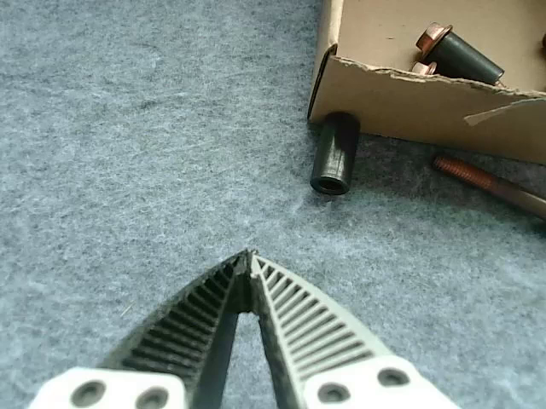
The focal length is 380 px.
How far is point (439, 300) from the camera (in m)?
0.16
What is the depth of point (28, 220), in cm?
16.6
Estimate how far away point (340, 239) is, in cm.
17.1
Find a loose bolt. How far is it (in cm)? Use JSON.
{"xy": [486, 181], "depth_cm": 17.7}
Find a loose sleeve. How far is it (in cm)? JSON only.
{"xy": [334, 154], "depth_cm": 16.9}
